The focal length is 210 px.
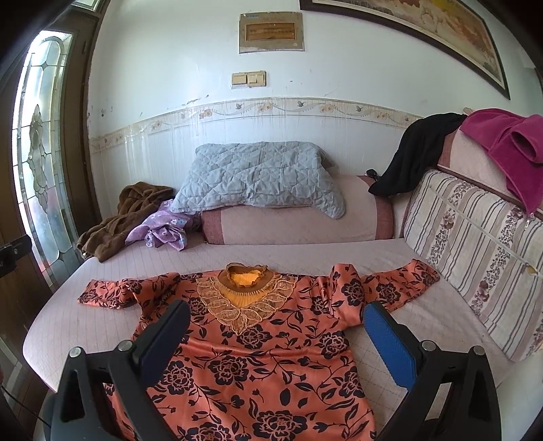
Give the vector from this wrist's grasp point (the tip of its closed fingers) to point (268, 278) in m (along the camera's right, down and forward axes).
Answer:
(-0.020, 0.070, 0.425)

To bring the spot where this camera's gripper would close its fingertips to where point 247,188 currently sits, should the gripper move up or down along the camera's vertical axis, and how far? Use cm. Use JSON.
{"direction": "up", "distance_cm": 20.7}

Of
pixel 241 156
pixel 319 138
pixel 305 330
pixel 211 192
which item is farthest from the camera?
pixel 319 138

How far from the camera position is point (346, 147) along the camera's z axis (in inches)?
36.22

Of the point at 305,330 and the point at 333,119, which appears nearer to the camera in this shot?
the point at 305,330

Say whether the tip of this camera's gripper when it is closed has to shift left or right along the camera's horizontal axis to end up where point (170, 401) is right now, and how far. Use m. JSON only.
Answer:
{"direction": "left", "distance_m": 0.175}

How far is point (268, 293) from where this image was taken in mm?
510

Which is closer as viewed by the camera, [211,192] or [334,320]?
[334,320]

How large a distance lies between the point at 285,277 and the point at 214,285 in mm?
192

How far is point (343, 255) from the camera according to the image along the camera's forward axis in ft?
2.253

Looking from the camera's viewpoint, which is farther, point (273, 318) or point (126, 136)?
point (126, 136)

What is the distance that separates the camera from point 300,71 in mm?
764

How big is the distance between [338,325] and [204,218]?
2.115 ft

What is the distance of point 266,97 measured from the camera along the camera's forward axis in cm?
82.9

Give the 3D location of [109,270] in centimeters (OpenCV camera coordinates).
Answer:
(-60.6, 11.5, 57.5)

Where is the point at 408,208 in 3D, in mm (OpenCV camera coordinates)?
(541, -122, 723)

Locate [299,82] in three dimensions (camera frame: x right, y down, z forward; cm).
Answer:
(11.1, -74.5, 79.2)

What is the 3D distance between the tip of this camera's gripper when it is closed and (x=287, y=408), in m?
0.258

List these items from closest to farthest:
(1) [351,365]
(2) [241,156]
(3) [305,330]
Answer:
(1) [351,365] → (3) [305,330] → (2) [241,156]

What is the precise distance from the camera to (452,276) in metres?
0.481

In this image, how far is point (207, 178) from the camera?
0.716 meters

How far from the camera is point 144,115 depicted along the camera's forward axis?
2.741 ft

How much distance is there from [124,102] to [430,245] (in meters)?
1.664

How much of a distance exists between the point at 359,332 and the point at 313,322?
0.340ft

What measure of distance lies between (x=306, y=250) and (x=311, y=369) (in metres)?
0.460

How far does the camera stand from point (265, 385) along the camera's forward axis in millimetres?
287

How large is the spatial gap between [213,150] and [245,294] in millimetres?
661
